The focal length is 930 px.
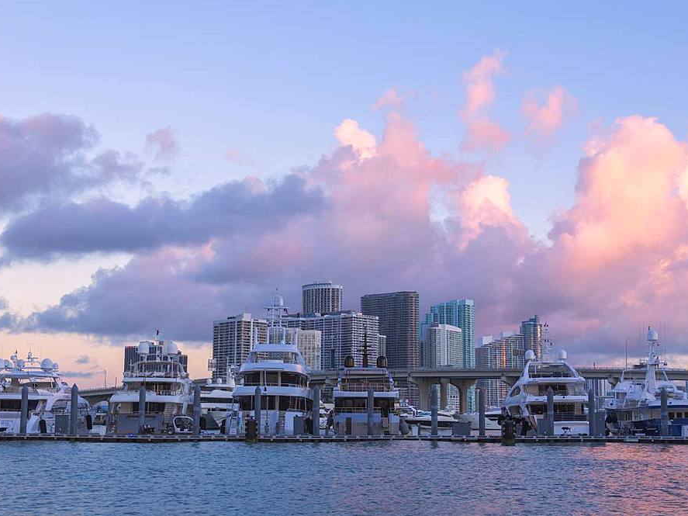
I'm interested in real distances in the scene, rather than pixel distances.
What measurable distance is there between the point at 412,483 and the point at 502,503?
10.8 metres

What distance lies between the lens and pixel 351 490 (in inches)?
2354

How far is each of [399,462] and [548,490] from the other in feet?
67.0

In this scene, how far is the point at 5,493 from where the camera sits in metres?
57.8

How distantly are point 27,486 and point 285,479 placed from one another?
17.1 meters

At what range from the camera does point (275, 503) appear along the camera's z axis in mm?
54488

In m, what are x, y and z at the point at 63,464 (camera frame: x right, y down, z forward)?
(-22.40, 16.51, 74.99)

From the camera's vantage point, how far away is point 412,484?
63.6 m

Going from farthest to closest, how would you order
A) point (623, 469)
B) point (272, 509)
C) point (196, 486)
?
point (623, 469) → point (196, 486) → point (272, 509)

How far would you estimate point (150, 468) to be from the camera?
238ft

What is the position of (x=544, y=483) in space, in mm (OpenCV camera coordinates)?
(13671, 15419, 63680)

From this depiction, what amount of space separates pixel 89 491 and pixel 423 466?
28.2 m

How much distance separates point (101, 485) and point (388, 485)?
19.0 m

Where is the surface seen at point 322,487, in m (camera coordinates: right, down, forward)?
(-1.42, 15.02, 61.15)

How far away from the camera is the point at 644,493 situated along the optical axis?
58687mm

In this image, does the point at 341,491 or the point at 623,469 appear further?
the point at 623,469

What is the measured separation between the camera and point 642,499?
56258mm

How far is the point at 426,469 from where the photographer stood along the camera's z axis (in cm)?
7401

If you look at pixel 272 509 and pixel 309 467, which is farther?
pixel 309 467

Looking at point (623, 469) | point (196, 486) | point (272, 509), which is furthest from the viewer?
point (623, 469)

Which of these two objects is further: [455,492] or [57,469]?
[57,469]

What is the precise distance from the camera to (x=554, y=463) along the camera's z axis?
255 ft

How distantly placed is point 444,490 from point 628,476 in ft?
53.9
